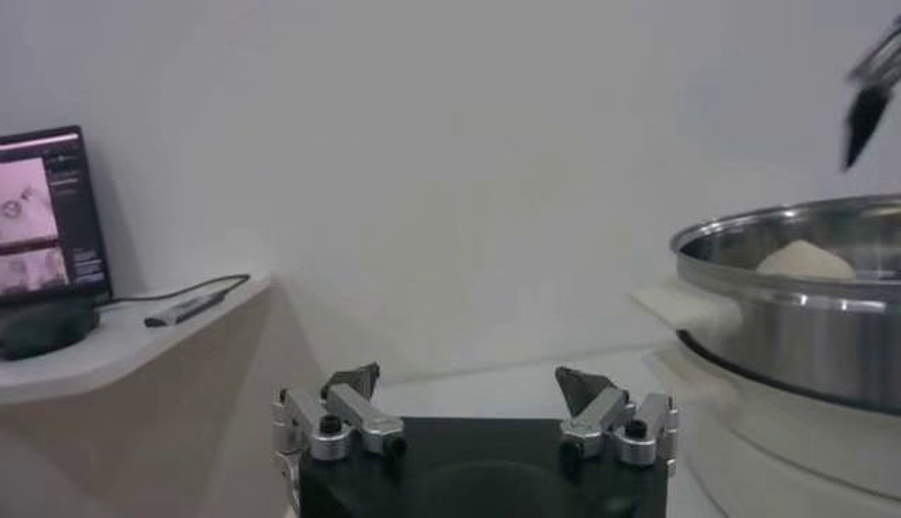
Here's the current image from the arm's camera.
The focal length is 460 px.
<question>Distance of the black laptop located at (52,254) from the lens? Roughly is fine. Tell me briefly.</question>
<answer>Around 670 mm.</answer>
